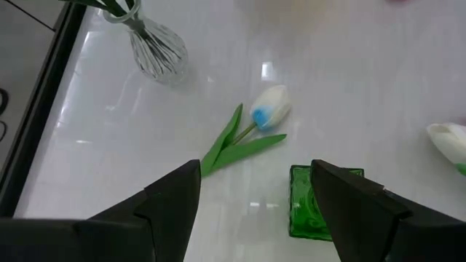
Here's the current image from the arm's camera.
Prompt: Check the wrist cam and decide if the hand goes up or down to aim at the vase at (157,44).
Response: Up

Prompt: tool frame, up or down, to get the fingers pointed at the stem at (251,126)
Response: Down

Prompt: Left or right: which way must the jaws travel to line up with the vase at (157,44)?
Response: Left

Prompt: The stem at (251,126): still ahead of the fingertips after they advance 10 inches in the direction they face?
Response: No

